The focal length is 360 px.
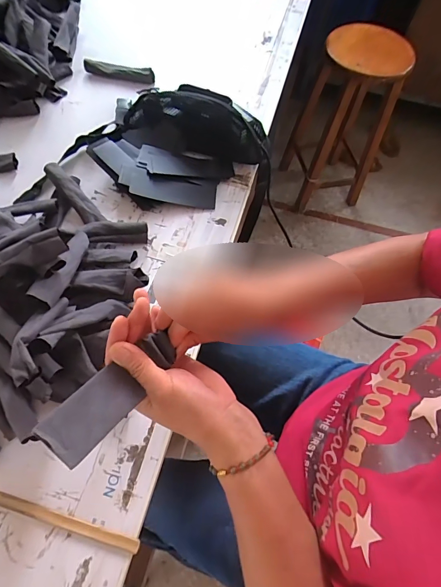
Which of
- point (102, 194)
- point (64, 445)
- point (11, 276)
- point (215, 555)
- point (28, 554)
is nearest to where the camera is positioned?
point (64, 445)

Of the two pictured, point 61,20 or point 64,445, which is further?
point 61,20

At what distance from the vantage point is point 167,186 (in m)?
0.636

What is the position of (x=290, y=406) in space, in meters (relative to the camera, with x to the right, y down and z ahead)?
(0.108, 0.176, 0.561)

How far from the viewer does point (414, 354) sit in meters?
0.330

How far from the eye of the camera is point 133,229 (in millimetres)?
592

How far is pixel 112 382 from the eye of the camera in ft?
1.015

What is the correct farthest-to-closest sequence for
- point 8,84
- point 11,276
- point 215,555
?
point 8,84, point 215,555, point 11,276

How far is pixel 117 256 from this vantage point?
0.564 m

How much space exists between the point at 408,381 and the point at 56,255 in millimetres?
435

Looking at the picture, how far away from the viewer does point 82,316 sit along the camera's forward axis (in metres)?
0.489

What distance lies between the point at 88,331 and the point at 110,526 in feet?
0.798

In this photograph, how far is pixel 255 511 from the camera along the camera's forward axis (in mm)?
300

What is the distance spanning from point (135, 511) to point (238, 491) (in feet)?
0.632

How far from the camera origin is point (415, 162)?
1.678m

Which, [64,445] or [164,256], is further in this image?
[164,256]

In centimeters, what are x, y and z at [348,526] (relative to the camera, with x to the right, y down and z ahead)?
(9.4, 17.1, 26.5)

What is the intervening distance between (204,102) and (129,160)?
0.543 feet

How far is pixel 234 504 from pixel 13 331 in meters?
0.343

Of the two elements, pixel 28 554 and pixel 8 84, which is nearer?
pixel 28 554

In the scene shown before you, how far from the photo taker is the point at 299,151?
1565 mm

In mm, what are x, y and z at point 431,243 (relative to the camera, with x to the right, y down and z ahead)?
(239, -57, 408)

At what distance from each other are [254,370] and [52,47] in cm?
81.0
